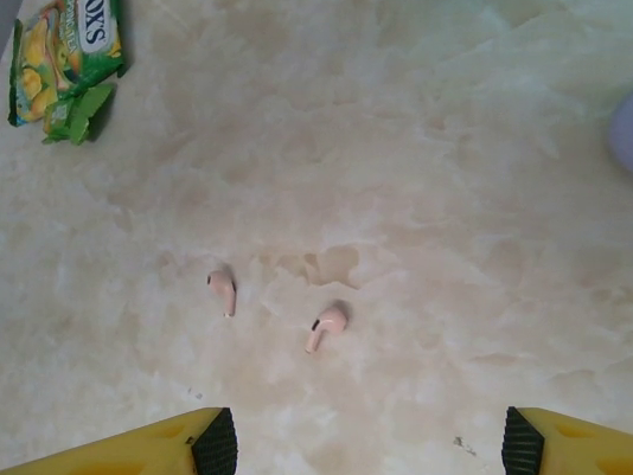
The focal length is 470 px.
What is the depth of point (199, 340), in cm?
32.5
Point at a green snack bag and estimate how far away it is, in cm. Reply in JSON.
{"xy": [68, 49], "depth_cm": 44.6}
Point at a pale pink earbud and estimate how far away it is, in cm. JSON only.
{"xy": [332, 321], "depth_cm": 27.6}
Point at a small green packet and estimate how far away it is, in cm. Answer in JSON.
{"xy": [68, 116], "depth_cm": 42.8}
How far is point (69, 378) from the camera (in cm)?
37.0
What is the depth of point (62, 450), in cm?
35.4
